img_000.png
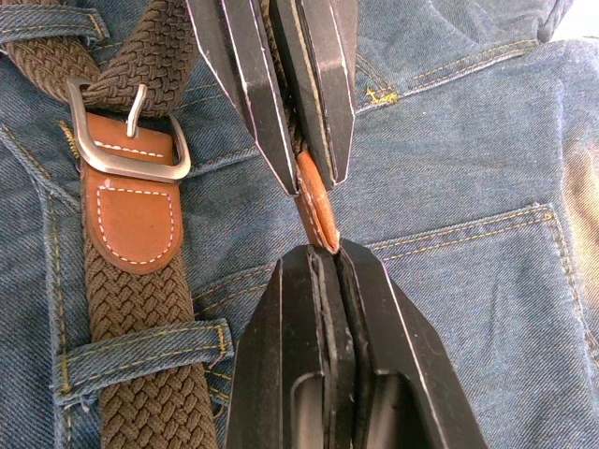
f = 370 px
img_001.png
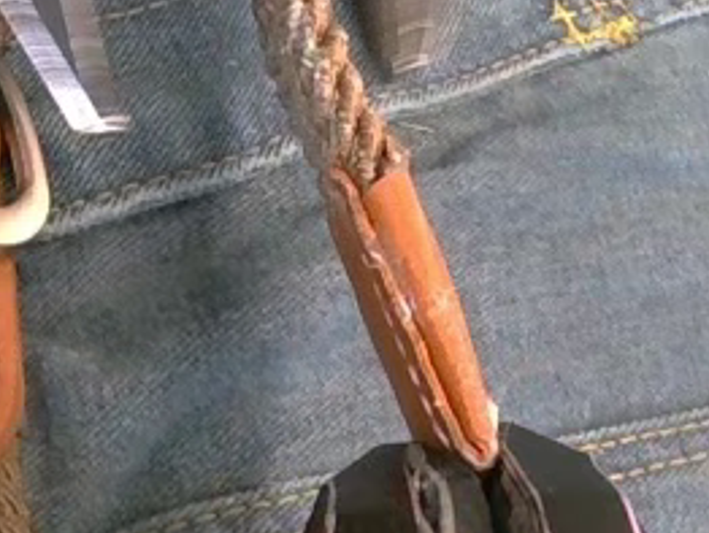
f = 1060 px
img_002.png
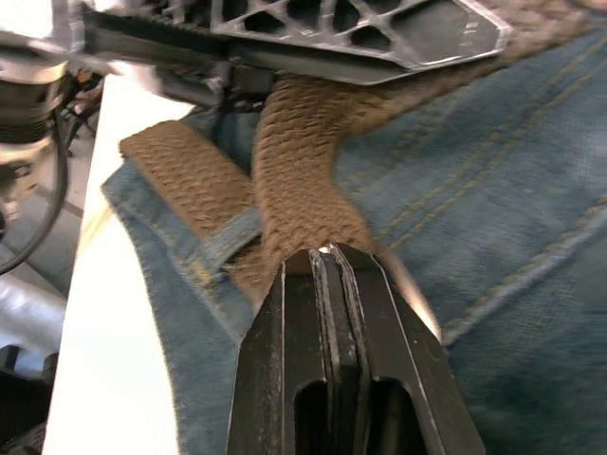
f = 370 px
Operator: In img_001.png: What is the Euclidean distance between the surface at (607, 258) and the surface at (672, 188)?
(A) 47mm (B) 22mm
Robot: B
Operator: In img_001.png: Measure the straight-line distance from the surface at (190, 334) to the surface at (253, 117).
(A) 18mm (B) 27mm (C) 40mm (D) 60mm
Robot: C
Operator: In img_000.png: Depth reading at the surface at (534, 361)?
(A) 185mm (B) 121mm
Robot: A
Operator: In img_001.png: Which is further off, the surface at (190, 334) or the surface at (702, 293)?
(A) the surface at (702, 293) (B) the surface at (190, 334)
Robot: A
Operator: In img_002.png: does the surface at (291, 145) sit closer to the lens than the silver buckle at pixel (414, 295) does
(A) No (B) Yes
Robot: A
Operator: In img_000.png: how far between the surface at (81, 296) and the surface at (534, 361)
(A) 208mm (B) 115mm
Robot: A
